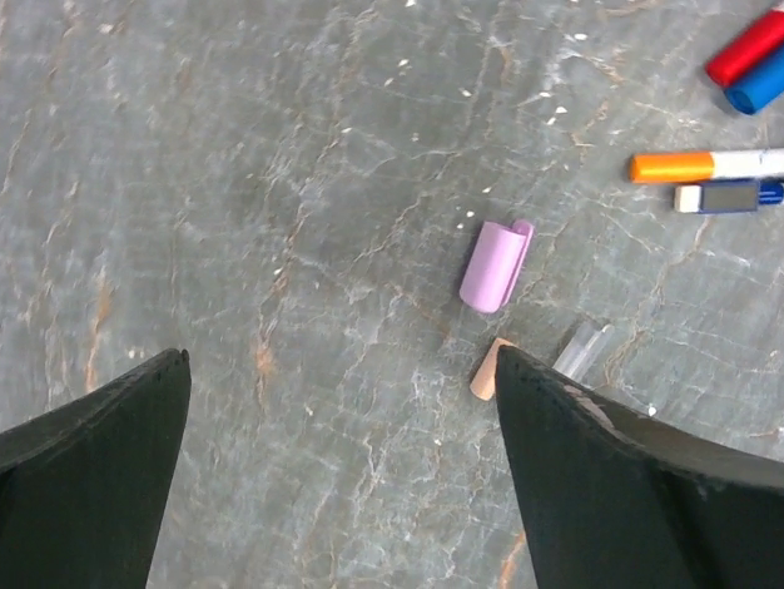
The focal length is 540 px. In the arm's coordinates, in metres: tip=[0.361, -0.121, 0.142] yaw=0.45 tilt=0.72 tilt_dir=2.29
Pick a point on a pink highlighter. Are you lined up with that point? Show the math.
Pink highlighter: at (504, 243)
Going straight down, the gripper lands at: (401, 277)
Offset right in the picture ≈ 0.048 m
Offset up in the picture ≈ 0.021 m
Picture right, in the arm's axes = (cos(yaw), sin(yaw)) = (cos(0.45), sin(0.45)) = (0.900, 0.435)
Picture up, in the arm's axes = (-sin(yaw), cos(yaw)) = (-0.435, 0.900)
Move = offset right × picture right + offset up × picture up = 0.048 × (0.900, 0.435) + 0.021 × (-0.435, 0.900) = (0.034, 0.040) m
Target = tip + move = (0.361, -0.121) + (0.034, 0.040) = (0.395, -0.081) m
Distance to move = √(0.034² + 0.040²) = 0.052 m
Lined up (within 0.02 m)? 0.052 ≥ 0.02, so no
